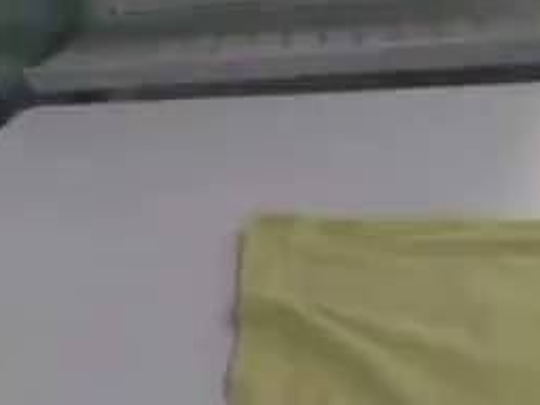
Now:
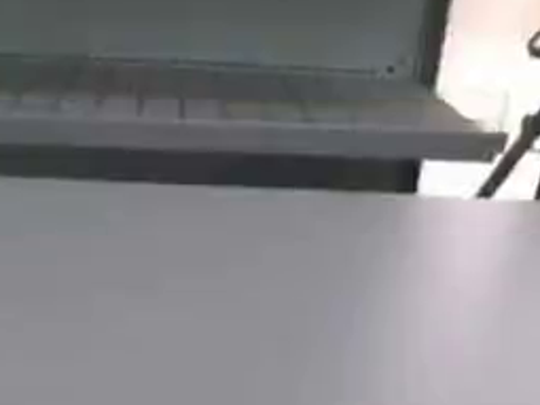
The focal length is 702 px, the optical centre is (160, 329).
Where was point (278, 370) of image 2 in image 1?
[341, 192]
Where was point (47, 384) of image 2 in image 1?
[200, 206]
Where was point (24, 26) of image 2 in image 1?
out of view
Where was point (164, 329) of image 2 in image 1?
[272, 177]
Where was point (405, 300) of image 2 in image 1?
[445, 151]
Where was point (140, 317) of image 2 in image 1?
[259, 172]
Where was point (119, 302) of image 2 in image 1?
[246, 165]
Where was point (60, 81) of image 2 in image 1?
[218, 27]
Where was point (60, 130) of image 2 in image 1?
[218, 68]
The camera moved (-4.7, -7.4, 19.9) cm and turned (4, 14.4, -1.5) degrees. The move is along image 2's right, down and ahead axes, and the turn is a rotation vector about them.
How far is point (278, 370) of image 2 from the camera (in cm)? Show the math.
In image 1: (341, 192)
Lens distortion: small
Without the rotation = (341, 192) rotated by (-4, -14.4, 1.5) degrees = (162, 248)
Shift in y = 248 − 370 = -122 px
Pixels from centre = 248 − 329 = -81 px
Depth = (focal length × move down − pixels from centre × move ahead) / shift = (702 × (-7.4) − (-81) × 19.9) / (-122) = (-5194.8 − (-1611.9)) / (-122) = -3582.9 / (-122) = 29.4 cm
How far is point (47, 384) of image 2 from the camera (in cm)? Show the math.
In image 1: (200, 206)
Lens distortion: small
Without the rotation = (200, 206) rotated by (-4, -14.4, 1.5) degrees = (25, 253)
Shift in y = 253 − 384 = -131 px
Pixels from centre = 253 − 329 = -76 px
Depth = (focal length × move down − pixels from centre × move ahead) / shift = (702 × (-7.4) − (-76) × 19.9) / (-131) = (-5194.8 − (-1512.4)) / (-131) = -3682.4 / (-131) = 28.1 cm
